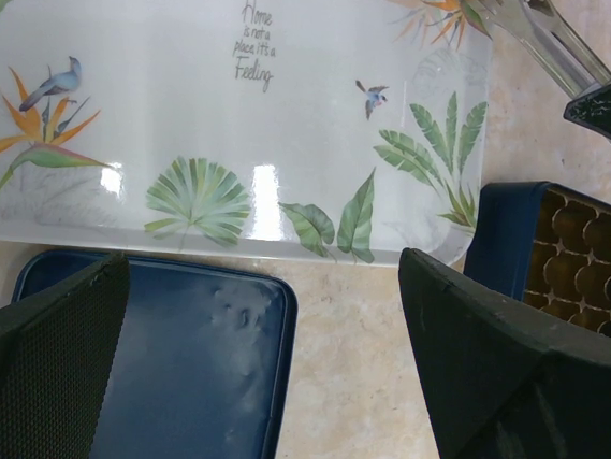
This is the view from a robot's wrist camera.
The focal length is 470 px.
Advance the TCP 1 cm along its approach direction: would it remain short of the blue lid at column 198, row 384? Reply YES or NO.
YES
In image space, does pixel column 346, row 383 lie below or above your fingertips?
below
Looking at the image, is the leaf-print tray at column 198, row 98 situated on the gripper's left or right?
left
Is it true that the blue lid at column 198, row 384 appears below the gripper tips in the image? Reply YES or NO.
YES
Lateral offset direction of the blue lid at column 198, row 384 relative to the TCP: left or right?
left
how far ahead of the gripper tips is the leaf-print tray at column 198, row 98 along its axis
about 17.3 cm
